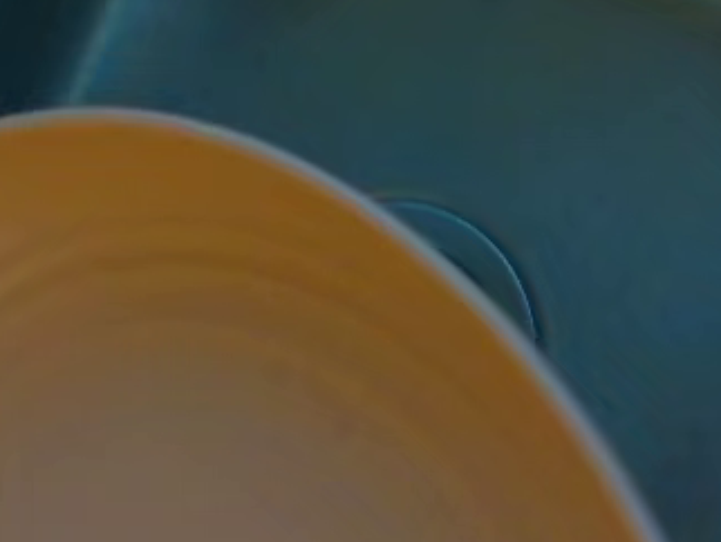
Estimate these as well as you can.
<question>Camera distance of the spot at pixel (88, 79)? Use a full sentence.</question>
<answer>The spot at pixel (88, 79) sits 51.8 cm from the camera.</answer>
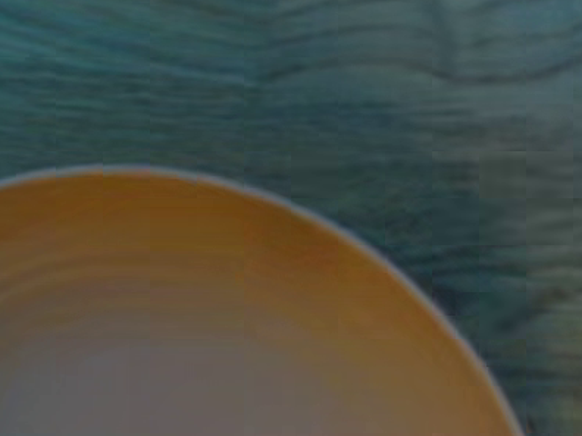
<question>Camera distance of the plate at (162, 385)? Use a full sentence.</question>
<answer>The plate at (162, 385) sits 20.8 cm from the camera.</answer>
